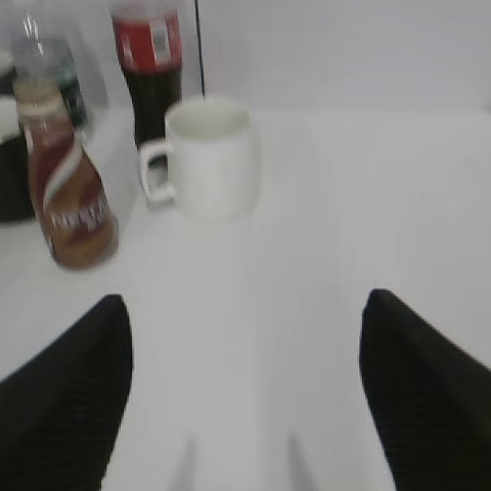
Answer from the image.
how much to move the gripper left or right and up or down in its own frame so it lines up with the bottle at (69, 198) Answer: 12.8 centimetres left; 6.2 centimetres down.
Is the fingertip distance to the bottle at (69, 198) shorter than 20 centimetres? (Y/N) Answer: N.
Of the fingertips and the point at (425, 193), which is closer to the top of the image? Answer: The point at (425, 193).
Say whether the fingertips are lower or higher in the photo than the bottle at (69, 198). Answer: Lower.
